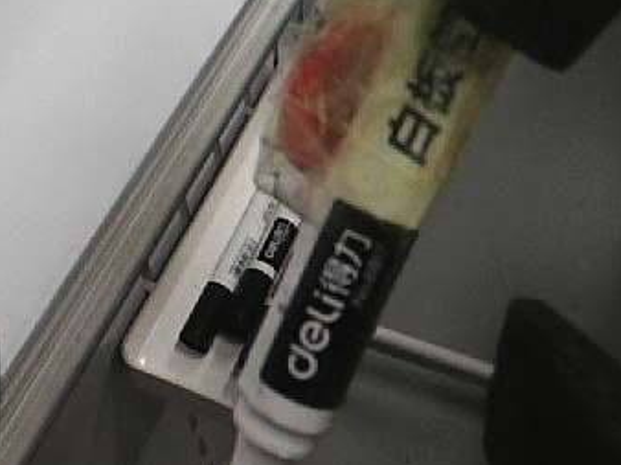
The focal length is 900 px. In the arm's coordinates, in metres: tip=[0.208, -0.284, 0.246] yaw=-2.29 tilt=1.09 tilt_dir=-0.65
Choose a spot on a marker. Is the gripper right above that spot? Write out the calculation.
Marker: at (337, 306)
Going straight down, the gripper lands at: (255, 434)
Offset right in the image ≈ 0.013 m
Offset up in the image ≈ 0.014 m
Image right, in the arm's axes = (cos(yaw), sin(yaw)) = (cos(-2.29), sin(-2.29)) = (-0.659, -0.752)
Image up, in the arm's axes = (-sin(yaw), cos(yaw)) = (0.752, -0.659)
Move = offset right × image right + offset up × image up = 0.013 × (-0.659, -0.752) + 0.014 × (0.752, -0.659) = (0.002, -0.019) m
Goal = tip + move = (0.208, -0.284) + (0.002, -0.019) = (0.210, -0.303) m
Distance to move = √(0.002² + (-0.019)²) = 0.019 m
Lined up (within 0.02 m)? 0.019 < 0.02, so yes
